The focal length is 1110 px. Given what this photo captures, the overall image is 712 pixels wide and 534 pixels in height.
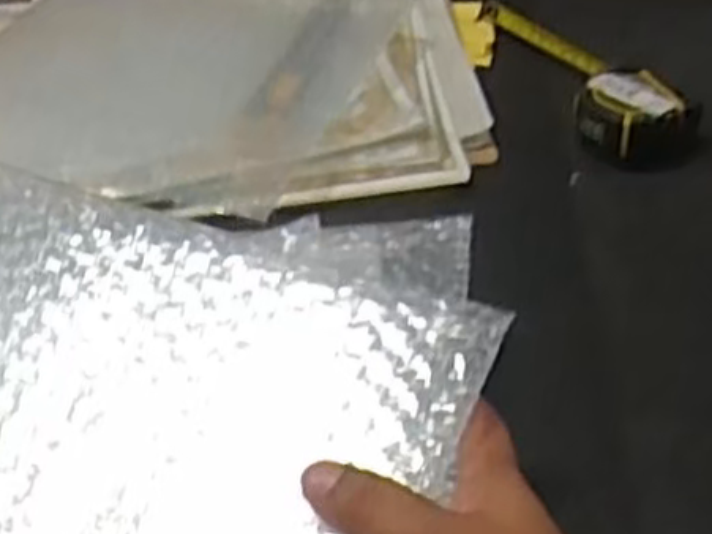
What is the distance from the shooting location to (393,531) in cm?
33.7

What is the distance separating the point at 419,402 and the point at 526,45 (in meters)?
0.385

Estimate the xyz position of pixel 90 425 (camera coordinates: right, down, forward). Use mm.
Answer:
(-94, 56, 396)

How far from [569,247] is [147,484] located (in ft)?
0.881

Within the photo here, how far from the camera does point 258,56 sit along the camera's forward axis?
0.678 metres

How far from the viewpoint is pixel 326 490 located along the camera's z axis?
34.9cm

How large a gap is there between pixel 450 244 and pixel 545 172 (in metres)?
0.168

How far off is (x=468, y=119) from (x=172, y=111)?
172 mm

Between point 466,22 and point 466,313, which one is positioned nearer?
point 466,313

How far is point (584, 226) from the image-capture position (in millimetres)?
573

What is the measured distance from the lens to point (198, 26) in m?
0.703

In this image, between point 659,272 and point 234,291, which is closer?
point 234,291

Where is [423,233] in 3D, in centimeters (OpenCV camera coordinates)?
(2.9, -1.4, 46.8)

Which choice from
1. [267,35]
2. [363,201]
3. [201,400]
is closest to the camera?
[201,400]

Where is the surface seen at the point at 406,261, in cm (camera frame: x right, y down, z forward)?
(2.1, -0.2, 45.2)

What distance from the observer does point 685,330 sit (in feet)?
1.652

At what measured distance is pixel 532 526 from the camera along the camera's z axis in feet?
1.125

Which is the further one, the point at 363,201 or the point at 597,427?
the point at 363,201

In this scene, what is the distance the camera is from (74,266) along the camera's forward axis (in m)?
0.431

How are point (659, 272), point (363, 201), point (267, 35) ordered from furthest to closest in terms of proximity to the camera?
point (267, 35), point (363, 201), point (659, 272)

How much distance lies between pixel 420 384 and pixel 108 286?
0.128 metres

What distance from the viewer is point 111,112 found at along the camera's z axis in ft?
2.129
